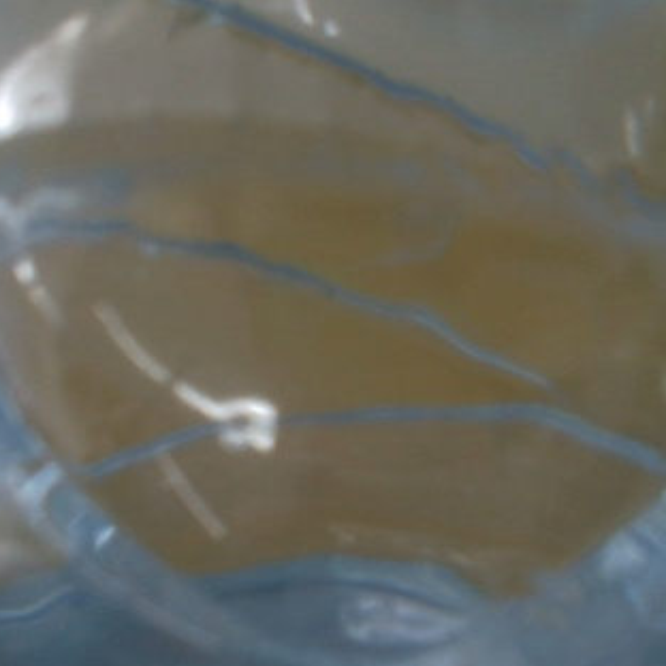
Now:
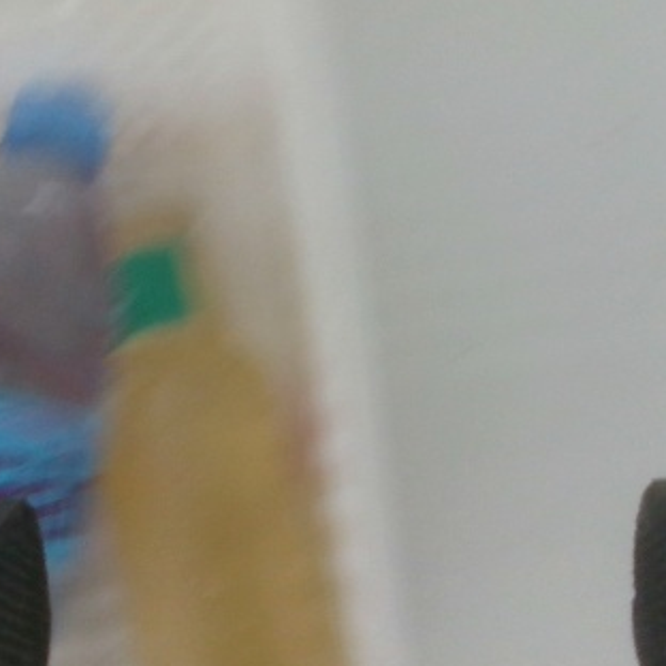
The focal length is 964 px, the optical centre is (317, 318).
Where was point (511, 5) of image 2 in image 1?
out of view
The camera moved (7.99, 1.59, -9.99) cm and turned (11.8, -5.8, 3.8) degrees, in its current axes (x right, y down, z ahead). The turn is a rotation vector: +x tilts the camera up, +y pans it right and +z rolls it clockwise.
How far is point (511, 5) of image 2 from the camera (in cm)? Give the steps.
In image 1: out of view, so can't triangulate
Depth: about 38.5 cm
